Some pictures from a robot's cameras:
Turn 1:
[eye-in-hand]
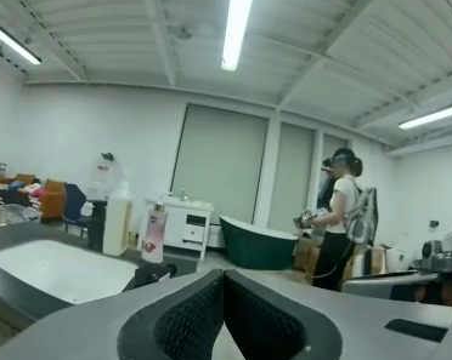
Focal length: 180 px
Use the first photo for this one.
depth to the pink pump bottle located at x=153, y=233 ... 0.60 m.
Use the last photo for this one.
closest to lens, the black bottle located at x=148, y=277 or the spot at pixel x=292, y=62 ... The black bottle located at x=148, y=277.
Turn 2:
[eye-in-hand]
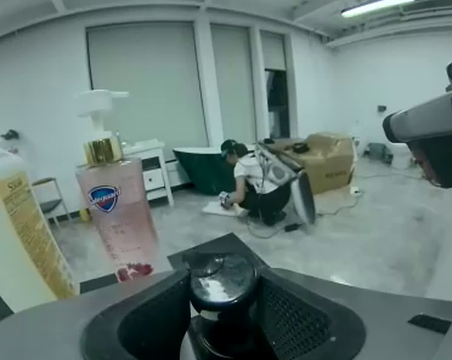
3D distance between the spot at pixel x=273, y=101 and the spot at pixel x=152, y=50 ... 2.33 m.
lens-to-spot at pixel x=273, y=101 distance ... 3.40 m.
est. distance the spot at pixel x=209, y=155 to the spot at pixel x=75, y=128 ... 1.82 m.
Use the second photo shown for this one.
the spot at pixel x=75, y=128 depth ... 1.95 m.
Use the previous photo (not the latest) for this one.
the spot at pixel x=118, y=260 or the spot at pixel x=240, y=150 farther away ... The spot at pixel x=240, y=150.
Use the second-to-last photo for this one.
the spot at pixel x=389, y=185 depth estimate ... 3.54 m.
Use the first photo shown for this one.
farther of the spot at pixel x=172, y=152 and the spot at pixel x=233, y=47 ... The spot at pixel x=172, y=152.
